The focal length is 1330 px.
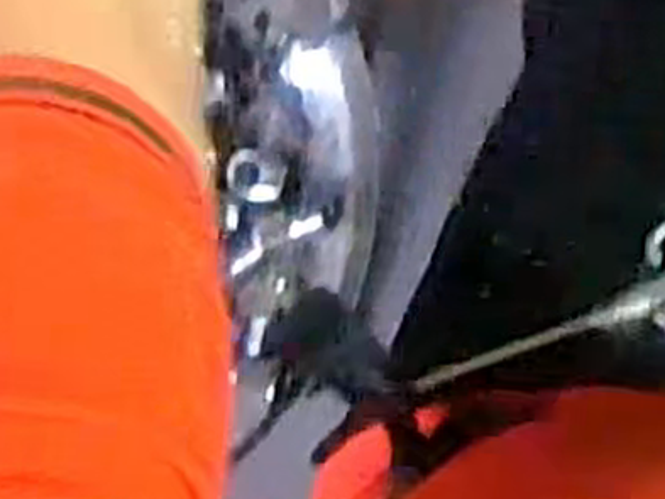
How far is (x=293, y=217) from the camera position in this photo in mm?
690

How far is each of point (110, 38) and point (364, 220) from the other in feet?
1.292

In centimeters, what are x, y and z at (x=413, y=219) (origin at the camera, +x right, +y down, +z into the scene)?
(4.3, -1.6, 69.7)

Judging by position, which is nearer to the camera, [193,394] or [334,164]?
[193,394]

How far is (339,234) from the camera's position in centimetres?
69.3

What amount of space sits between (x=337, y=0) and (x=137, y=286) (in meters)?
0.442

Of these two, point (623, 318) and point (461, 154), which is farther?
point (461, 154)

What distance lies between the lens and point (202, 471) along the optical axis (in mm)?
267

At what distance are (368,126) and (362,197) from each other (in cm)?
3.7

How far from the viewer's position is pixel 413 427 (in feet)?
1.866

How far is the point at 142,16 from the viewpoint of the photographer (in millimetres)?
320

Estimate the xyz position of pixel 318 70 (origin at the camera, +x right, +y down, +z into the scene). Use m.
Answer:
(-0.007, -0.091, 0.688)

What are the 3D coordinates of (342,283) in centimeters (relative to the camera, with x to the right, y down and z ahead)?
(0.5, 1.8, 69.5)

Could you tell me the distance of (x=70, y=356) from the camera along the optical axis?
25.4 centimetres

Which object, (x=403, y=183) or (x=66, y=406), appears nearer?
(x=66, y=406)

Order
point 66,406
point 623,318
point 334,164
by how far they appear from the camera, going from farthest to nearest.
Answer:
point 334,164 → point 623,318 → point 66,406

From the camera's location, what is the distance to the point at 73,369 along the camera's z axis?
252 millimetres

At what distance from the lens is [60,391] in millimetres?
248

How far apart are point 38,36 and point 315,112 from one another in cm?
39.8

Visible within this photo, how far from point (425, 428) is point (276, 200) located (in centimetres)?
17.1

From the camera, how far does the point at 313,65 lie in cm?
68.8

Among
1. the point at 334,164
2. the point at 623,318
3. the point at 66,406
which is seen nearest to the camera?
the point at 66,406

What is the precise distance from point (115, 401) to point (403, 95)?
0.462 m
